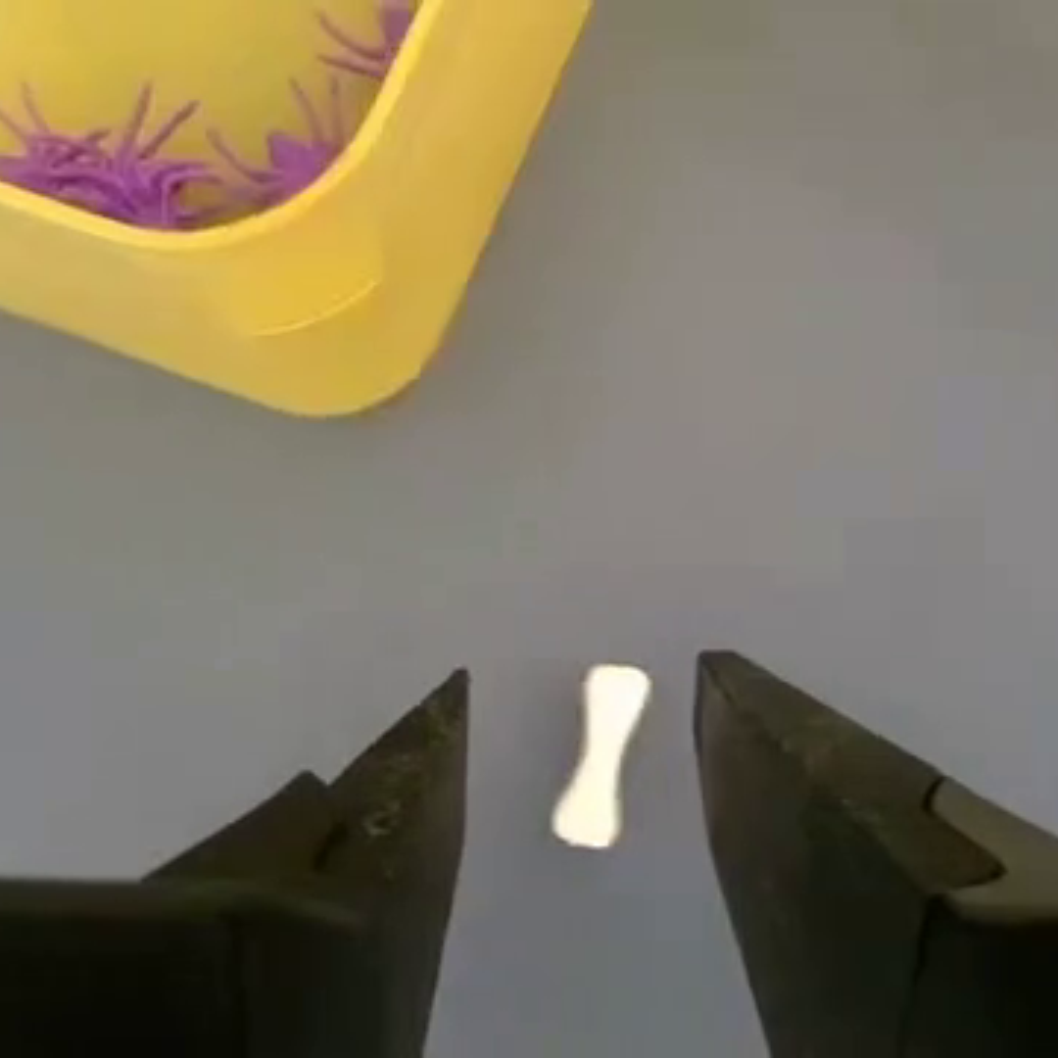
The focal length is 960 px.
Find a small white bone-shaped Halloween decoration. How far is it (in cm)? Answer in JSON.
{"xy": [601, 756], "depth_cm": 13.2}
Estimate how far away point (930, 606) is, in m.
0.133
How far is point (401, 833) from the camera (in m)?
0.065
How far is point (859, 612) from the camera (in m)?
0.134
